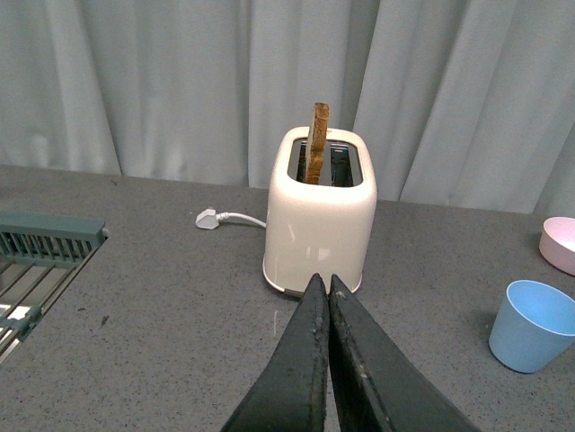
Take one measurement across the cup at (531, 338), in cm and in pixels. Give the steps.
True size ≈ 10.3 cm
Edges: (519, 371), (551, 286)
Size in pixels = √((551 − 519)² + (371 − 286)²) = 91 px
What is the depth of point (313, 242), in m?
0.420
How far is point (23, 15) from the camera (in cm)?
60.2
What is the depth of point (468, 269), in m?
0.557
